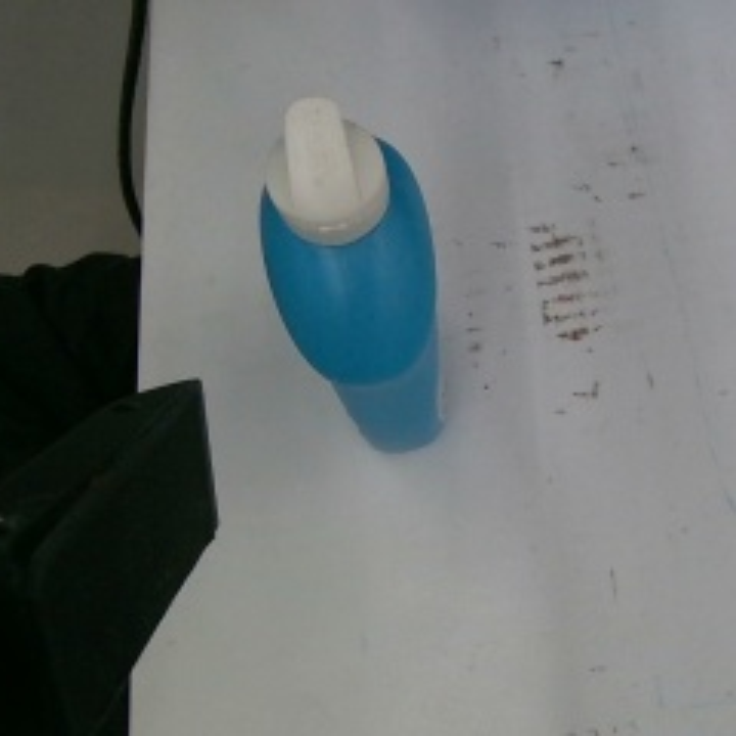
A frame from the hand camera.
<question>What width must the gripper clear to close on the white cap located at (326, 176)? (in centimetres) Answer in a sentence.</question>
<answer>Side to side, the width of the white cap located at (326, 176) is about 3.1 centimetres.</answer>
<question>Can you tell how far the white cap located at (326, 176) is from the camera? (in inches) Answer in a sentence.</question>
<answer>In this image, the depth of the white cap located at (326, 176) is roughly 6.8 inches.</answer>
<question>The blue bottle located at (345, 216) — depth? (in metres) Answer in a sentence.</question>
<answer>In camera coordinates, the blue bottle located at (345, 216) has a depth of 0.179 metres.</answer>
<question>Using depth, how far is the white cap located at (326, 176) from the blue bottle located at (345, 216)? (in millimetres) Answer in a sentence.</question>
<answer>The estimated distance from the blue bottle located at (345, 216) to the white cap located at (326, 176) is 11 millimetres.</answer>
